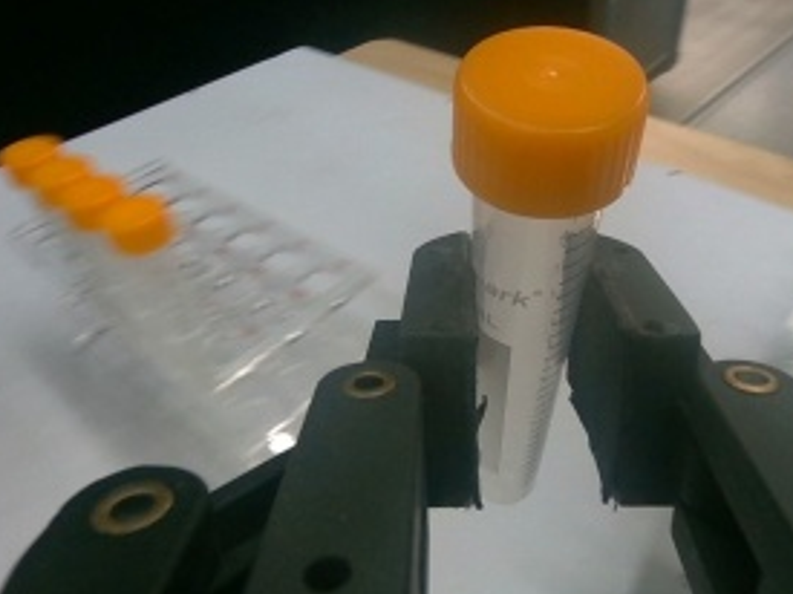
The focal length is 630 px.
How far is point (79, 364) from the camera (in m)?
0.317
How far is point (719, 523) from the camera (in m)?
0.070
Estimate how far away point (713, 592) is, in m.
0.067
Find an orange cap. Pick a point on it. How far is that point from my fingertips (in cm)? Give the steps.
Where the fingertips would meet: at (527, 330), depth ~ 11.2 cm
Orange cap: at (549, 85), depth ~ 6.2 cm
Ahead = object depth - fingertip depth = 6.2 - 11.2 = -5.0 cm
Right of the fingertips ~ -0.2 cm
Down from the fingertips ~ -2.7 cm
Distance = sqrt(ahead**2 + right**2 + down**2) = sqrt((-5.0)**2 + (-0.2)**2 + (-2.7)**2) = 5.7 cm
